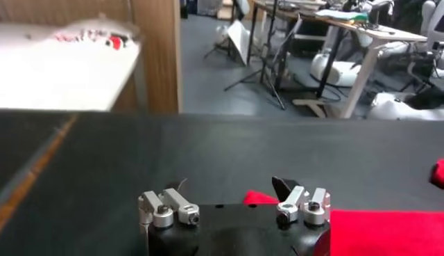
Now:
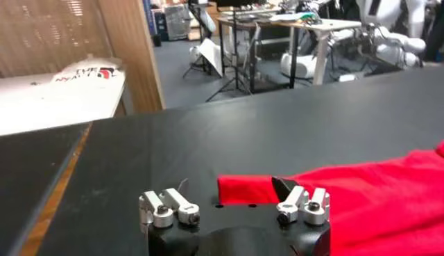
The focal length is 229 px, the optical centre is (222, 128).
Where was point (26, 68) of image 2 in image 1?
[28, 15]
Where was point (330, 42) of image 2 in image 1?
[378, 53]
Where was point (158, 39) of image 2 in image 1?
[185, 10]
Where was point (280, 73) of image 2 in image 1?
[309, 74]
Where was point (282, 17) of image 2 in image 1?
[330, 12]
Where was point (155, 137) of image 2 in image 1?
[160, 164]
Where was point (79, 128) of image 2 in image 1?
[59, 119]
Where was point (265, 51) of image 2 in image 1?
[295, 46]
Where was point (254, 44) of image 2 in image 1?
[291, 38]
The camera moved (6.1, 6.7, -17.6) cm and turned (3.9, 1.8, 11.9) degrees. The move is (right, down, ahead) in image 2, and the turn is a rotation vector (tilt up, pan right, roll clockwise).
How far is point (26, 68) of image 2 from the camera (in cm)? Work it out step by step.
In image 1: (28, 15)
Lens distortion: small
Without the rotation = (28, 15) rotated by (-3.9, -1.8, -11.9) degrees = (3, 73)
Shift in x = 3 - 26 = -23 px
Pixels from centre = 3 - 222 = -219 px
Depth = (focal length * move right - pixels from centre * move ahead) / shift = (229 * 6.1 - (-219) * (-17.6)) / (-23) = (1396.9 - 3854.4) / (-23) = -2457.5 / (-23) = 106.8 cm
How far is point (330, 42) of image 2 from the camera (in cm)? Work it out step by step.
In image 1: (378, 53)
Lens distortion: small
Without the rotation = (378, 53) rotated by (-3.9, -1.8, -11.9) degrees = (348, 43)
Shift in x = 348 - 330 = 18 px
Pixels from centre = 348 - 222 = 126 px
Depth = (focal length * move right - pixels from centre * move ahead) / shift = (229 * 6.1 - 126 * (-17.6)) / 18 = (1396.9 - (-2217.6)) / 18 = 3614.5 / 18 = 200.8 cm
